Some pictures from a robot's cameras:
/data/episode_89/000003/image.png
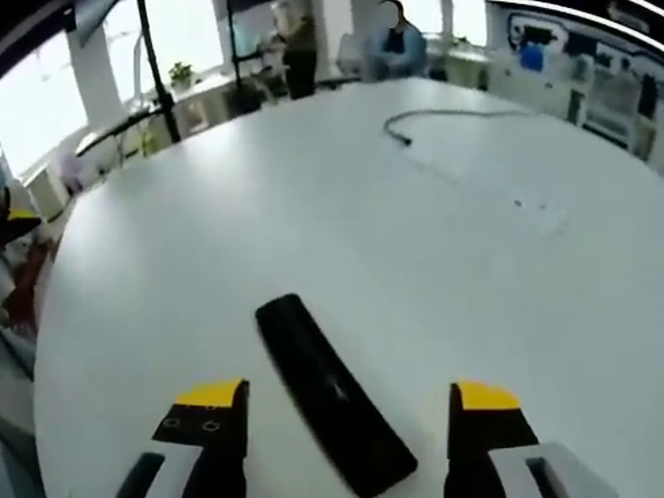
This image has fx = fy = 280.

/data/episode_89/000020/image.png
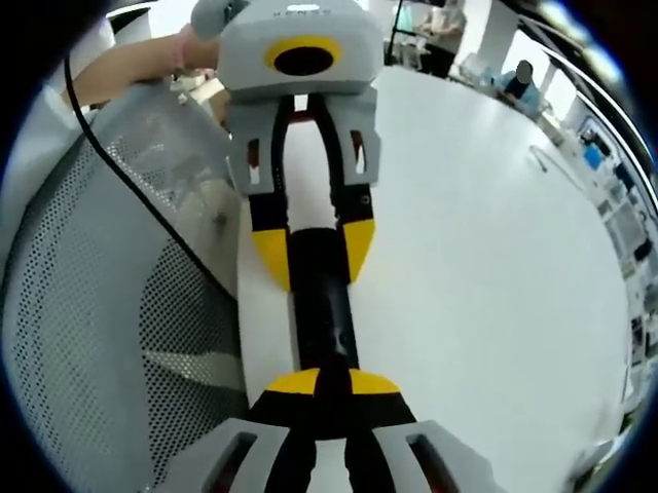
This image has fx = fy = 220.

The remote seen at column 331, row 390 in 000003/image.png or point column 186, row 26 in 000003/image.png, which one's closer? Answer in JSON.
{"answer": "remote seen at column 331, row 390 in 000003/image.png"}
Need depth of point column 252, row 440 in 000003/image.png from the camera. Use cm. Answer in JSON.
{"answer_cm": 14.0}
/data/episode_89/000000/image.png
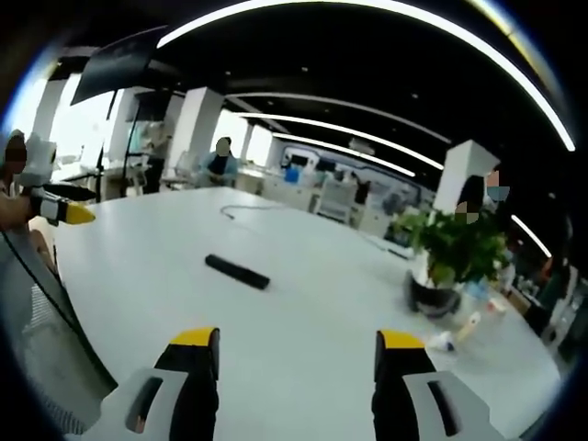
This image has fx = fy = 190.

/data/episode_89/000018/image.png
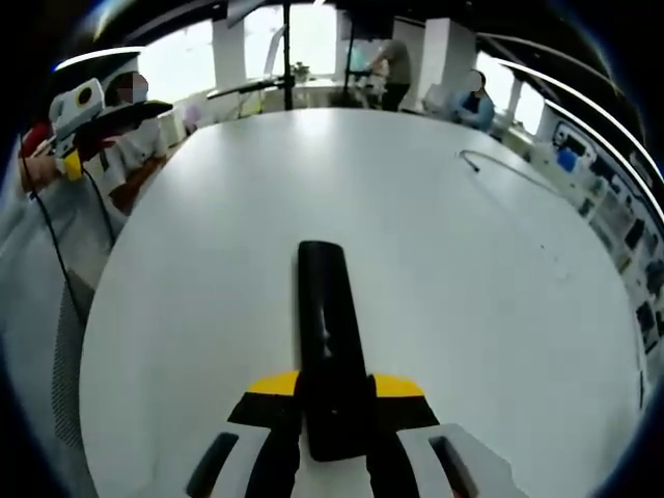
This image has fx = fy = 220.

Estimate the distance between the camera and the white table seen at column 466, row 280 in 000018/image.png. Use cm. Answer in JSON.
{"answer_cm": 16.9}
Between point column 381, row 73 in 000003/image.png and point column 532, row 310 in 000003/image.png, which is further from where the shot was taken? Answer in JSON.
{"answer": "point column 381, row 73 in 000003/image.png"}
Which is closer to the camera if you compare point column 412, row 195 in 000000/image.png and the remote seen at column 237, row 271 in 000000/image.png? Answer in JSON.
{"answer": "remote seen at column 237, row 271 in 000000/image.png"}
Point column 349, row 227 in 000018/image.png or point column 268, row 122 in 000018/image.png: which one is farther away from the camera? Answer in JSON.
{"answer": "point column 268, row 122 in 000018/image.png"}
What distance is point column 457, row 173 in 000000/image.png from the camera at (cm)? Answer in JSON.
{"answer_cm": 215.9}
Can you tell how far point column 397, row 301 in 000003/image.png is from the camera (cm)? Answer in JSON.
{"answer_cm": 20.6}
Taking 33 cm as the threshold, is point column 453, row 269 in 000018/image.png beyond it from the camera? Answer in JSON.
{"answer": false}
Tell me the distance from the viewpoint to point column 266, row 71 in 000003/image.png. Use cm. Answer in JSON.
{"answer_cm": 178.6}
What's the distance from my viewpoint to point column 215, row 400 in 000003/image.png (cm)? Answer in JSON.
{"answer_cm": 8.7}
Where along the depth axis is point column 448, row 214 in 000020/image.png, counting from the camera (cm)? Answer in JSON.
{"answer_cm": 19.2}
